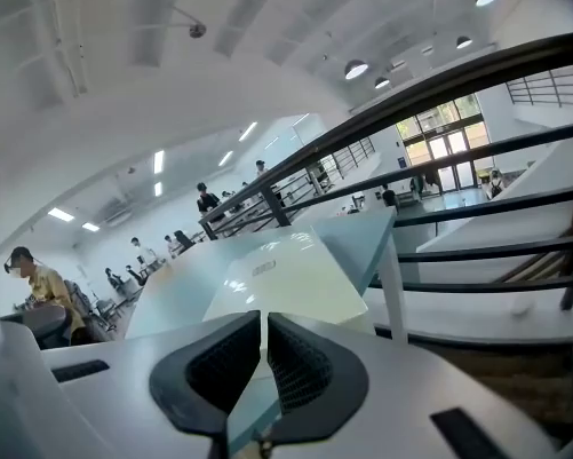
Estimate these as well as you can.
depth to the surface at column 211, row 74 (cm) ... 206.6
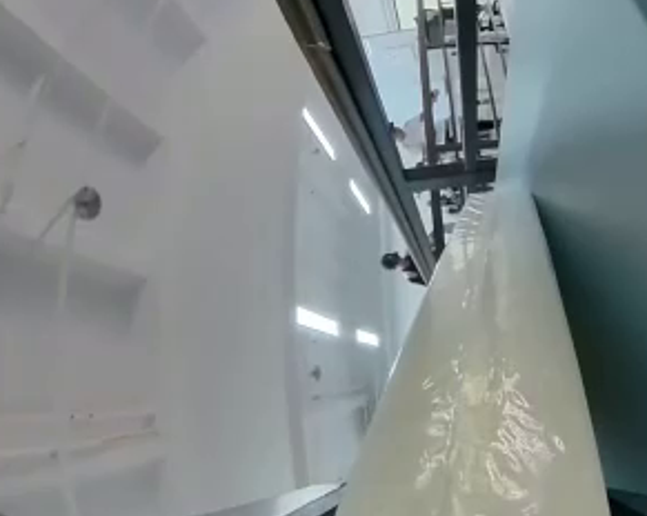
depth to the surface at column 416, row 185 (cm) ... 78.8
